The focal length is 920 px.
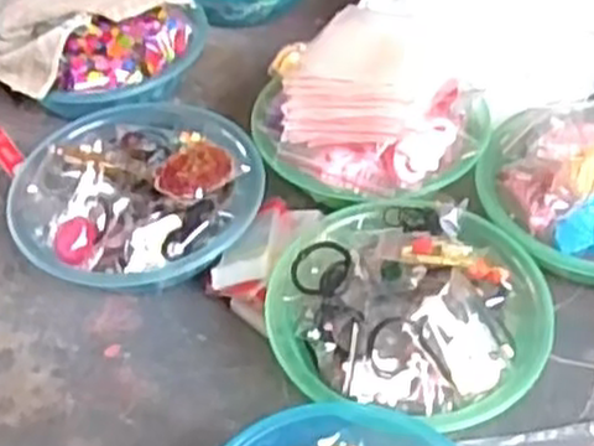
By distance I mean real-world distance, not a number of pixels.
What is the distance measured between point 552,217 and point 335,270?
0.204 m

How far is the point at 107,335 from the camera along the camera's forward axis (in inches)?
33.35

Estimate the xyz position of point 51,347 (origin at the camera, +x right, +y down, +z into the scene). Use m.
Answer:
(-0.224, 0.114, 0.838)

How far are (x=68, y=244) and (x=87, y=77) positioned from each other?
0.226 meters

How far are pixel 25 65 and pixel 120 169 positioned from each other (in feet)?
0.657

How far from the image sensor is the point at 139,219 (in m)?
0.852

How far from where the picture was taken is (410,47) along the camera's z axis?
3.331 feet

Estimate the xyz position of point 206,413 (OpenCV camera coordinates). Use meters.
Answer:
(-0.078, 0.165, 0.786)

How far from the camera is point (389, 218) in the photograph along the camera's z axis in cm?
83.4

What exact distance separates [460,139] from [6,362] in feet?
1.568

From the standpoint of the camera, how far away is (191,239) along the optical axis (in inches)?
32.83

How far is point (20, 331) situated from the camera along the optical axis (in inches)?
33.52

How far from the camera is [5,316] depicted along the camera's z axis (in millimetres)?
864

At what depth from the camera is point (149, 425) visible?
2.557ft

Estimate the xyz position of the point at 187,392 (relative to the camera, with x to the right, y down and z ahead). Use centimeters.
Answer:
(-9.6, 14.9, 80.0)

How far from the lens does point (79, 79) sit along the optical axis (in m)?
0.989

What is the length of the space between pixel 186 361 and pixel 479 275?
273mm
